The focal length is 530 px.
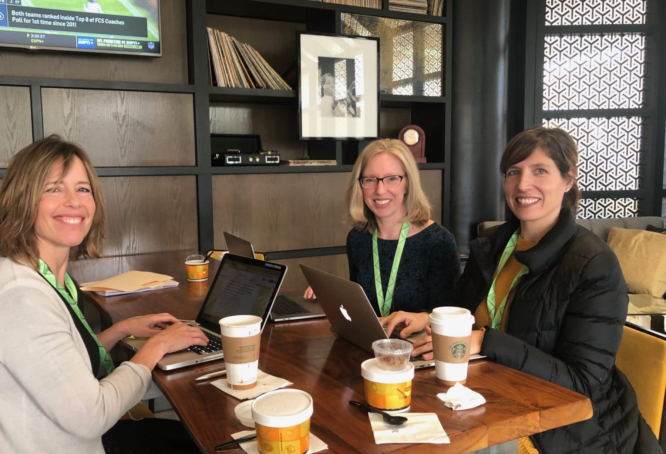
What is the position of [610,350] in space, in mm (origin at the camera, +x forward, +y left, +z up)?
(1266, -665, -296)

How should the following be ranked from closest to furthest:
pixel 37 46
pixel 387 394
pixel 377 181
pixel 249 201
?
pixel 387 394
pixel 377 181
pixel 37 46
pixel 249 201

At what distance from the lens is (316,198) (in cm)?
349

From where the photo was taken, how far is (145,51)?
296 centimetres

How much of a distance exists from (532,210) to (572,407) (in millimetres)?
660

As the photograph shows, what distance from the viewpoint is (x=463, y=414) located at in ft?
3.22

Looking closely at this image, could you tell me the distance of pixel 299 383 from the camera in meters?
1.13

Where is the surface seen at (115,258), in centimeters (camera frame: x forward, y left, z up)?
(288, 118, -17)

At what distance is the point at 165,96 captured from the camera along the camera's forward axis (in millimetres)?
3057

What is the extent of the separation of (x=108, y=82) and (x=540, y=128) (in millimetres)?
2324

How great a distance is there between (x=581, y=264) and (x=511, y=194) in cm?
36

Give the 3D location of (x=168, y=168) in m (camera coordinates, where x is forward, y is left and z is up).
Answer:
(3.06, 0.96, 0.34)

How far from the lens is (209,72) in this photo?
3.17 m

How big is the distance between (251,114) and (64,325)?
274cm

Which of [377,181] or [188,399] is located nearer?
[188,399]

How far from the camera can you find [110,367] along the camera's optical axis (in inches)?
54.4

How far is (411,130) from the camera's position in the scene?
12.5 feet

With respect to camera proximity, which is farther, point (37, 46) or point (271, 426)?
point (37, 46)

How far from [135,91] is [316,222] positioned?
135 cm

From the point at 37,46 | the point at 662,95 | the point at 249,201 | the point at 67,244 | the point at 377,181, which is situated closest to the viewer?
the point at 67,244

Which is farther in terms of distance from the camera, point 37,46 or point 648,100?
point 648,100

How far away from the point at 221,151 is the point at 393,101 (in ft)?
4.08

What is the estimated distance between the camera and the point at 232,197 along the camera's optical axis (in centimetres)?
325
